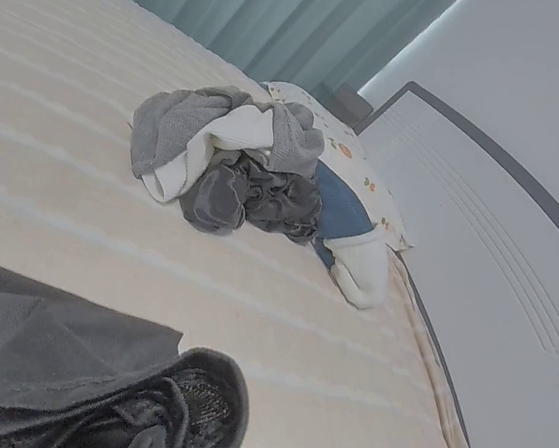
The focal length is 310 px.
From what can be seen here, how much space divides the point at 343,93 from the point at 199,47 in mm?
806

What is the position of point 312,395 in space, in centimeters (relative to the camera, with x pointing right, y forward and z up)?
(4.2, 30.6, -17.3)

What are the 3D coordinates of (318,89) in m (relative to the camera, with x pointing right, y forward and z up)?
(0.231, 1.687, 0.706)

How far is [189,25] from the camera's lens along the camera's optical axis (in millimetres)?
1308

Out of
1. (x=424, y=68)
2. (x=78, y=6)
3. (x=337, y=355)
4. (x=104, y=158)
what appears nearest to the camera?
(x=104, y=158)

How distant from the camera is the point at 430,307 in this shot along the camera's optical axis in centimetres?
80.7

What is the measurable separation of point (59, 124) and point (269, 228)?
0.297 meters

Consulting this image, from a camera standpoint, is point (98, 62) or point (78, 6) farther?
point (78, 6)

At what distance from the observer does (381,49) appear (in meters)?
1.556

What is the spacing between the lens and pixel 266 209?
434 millimetres

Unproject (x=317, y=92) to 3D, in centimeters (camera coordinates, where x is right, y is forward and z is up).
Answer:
(22.4, 169.7, 69.3)

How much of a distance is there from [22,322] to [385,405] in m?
0.461

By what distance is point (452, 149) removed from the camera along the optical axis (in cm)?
101.6

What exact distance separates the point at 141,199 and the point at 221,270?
108mm

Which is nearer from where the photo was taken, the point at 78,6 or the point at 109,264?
the point at 109,264

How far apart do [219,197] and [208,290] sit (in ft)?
0.332

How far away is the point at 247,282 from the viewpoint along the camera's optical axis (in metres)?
0.338

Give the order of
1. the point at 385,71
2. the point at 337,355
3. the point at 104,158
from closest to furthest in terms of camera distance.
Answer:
the point at 104,158 → the point at 337,355 → the point at 385,71

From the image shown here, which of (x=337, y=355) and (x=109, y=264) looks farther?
(x=337, y=355)

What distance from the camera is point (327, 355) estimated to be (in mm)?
375

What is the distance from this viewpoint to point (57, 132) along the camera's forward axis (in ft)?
0.844

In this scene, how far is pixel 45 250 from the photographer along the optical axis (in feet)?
0.580

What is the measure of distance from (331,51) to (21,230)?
1.677m
